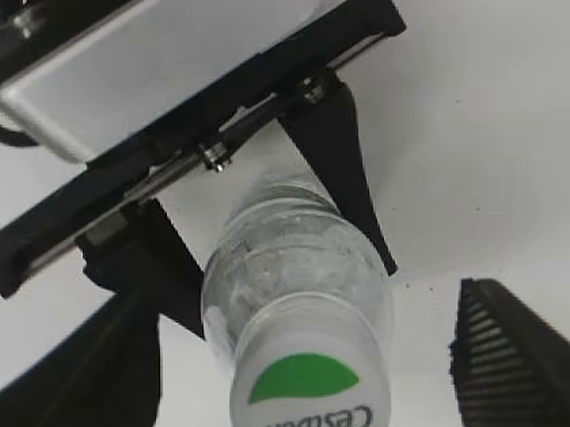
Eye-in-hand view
Query: What's the depth to the cap seen at [308, 419]? (in inches) A rough figure will do. Leave out the unit.
Result: 5
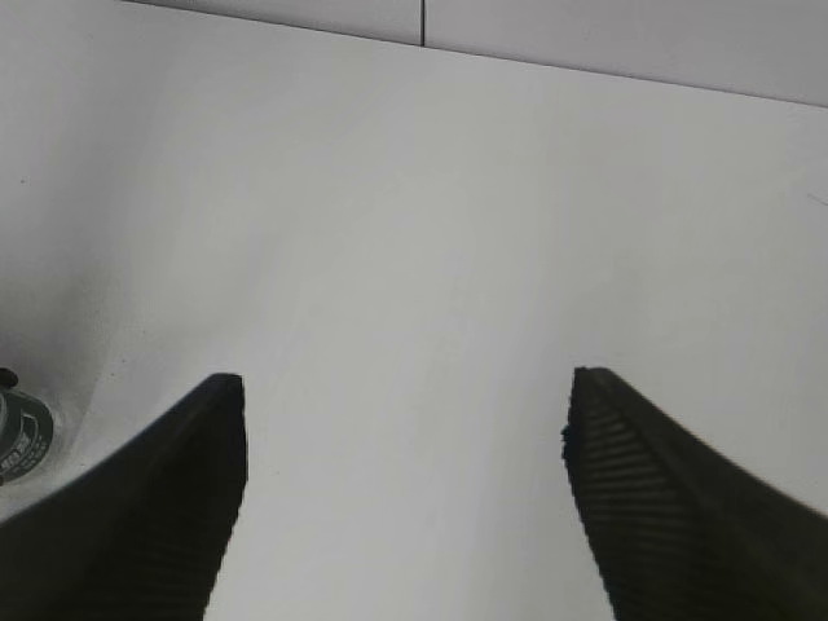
Query: What's the depth to the cap seen at [14, 437]? (in inches) A rough figure will do. Leave out the unit.
Result: 15
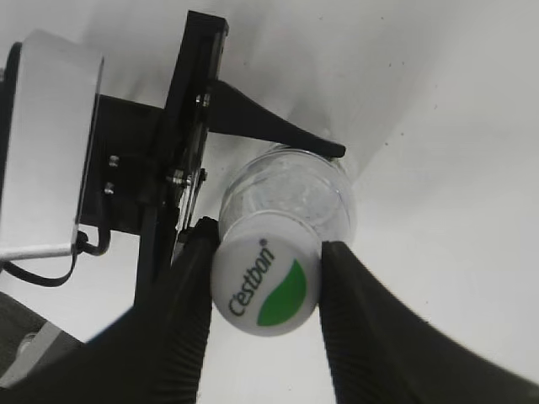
Query: What's the depth to the Cestbon cap seen at [264, 284]? (in inches) A rough figure will do. Leave out the unit.
Result: 4
